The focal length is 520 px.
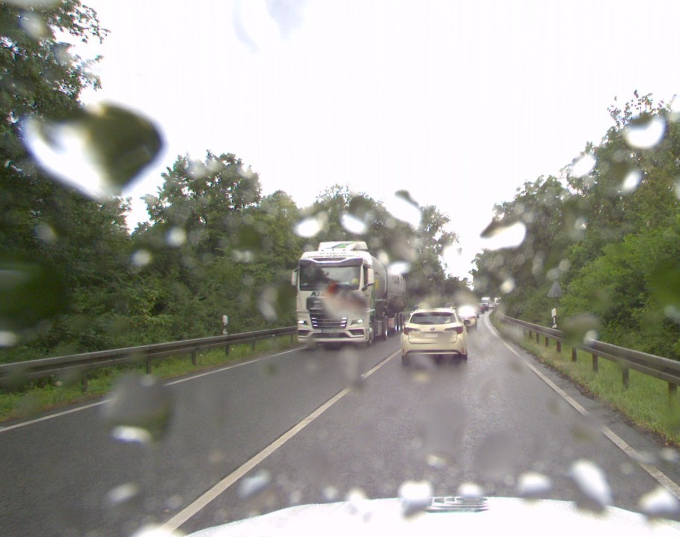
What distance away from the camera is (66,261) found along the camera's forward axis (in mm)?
16415

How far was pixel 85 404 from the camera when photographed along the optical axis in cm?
930

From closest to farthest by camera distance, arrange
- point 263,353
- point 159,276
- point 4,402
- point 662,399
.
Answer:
point 662,399 → point 4,402 → point 263,353 → point 159,276

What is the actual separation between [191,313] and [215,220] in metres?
11.4

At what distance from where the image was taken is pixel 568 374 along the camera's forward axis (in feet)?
32.6

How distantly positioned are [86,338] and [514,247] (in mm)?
32591

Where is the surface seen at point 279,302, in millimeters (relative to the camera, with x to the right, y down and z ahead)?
(-2819, 1823, 27877)

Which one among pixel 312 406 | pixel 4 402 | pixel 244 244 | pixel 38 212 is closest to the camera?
pixel 312 406

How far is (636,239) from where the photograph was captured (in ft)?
55.4

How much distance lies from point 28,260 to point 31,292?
1.24 m

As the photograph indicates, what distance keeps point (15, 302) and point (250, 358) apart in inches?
241

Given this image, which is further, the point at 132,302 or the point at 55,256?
the point at 132,302

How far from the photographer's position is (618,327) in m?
15.6

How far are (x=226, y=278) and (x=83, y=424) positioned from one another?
15.3 meters

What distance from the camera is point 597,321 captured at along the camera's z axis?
17608mm

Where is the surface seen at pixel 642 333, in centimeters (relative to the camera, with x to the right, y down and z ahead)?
(810, 171, 1261)

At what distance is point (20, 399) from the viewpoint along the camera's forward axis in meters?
10.4

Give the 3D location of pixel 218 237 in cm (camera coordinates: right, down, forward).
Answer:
(-596, -150, 2879)

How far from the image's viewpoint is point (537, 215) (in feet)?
135

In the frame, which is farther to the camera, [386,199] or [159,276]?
[386,199]

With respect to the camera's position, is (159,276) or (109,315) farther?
(159,276)

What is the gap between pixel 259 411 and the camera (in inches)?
311

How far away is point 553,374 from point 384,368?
4.04 m
